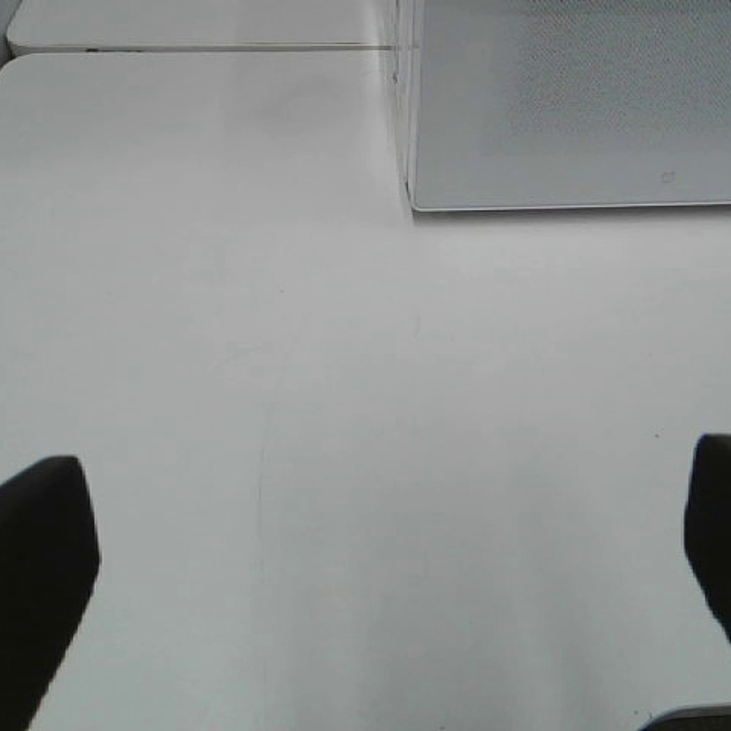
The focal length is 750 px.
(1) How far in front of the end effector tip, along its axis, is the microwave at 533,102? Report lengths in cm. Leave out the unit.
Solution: 39.7
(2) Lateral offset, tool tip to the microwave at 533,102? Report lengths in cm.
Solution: 9.5 right
